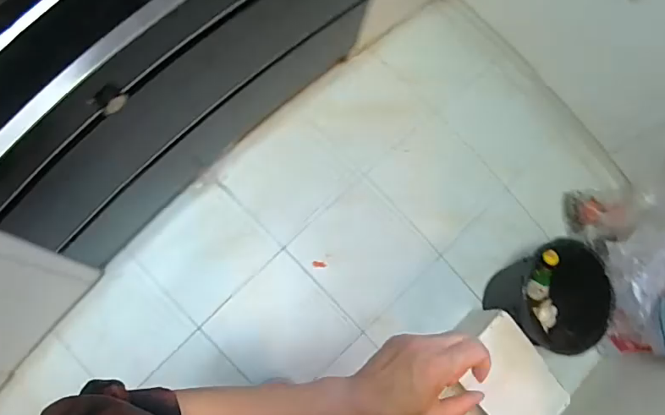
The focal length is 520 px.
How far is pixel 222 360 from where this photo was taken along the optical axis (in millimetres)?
1226

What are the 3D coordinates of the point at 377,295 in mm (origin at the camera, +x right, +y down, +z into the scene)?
(113, 218, 1289)

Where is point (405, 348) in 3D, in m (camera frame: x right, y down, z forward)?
(0.059, 0.111, 0.403)

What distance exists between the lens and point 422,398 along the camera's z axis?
1.235 feet

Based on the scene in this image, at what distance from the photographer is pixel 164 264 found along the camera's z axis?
1259 millimetres

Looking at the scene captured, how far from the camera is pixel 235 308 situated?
4.125 feet

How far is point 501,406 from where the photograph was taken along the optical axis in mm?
1084

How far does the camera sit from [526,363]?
3.596ft

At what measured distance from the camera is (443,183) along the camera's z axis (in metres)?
1.384

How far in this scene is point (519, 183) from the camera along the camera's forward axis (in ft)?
4.680

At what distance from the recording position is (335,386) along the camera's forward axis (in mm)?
396
